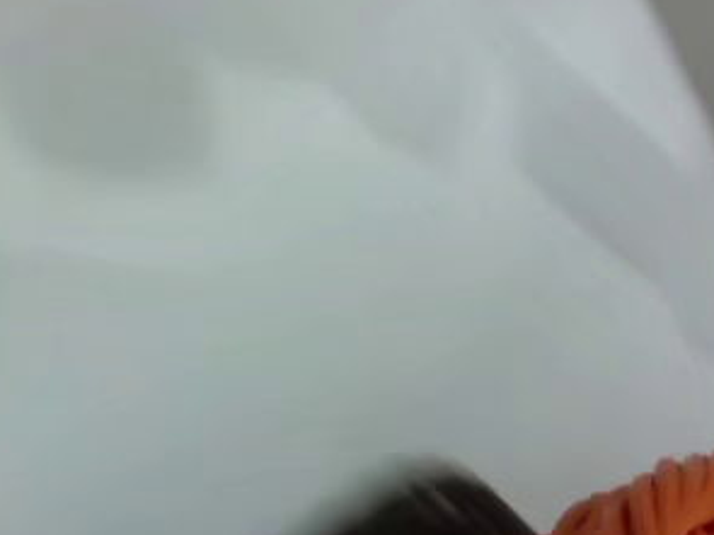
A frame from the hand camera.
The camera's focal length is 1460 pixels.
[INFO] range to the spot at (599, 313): 22.6 in
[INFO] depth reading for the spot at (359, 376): 19.4 in
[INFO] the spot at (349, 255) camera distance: 19.7 in
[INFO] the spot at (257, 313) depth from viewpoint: 18.5 in
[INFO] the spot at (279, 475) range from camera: 18.2 in
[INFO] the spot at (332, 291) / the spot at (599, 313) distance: 5.1 in
